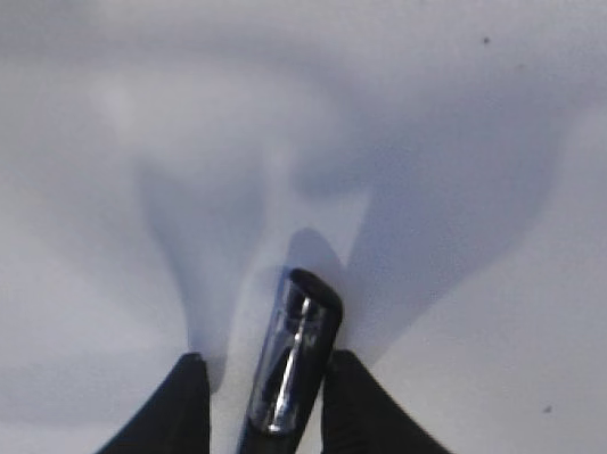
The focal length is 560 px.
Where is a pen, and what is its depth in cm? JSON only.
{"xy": [309, 310], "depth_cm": 10.7}
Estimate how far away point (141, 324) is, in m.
0.119
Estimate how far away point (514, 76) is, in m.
0.092
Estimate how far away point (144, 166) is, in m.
0.103
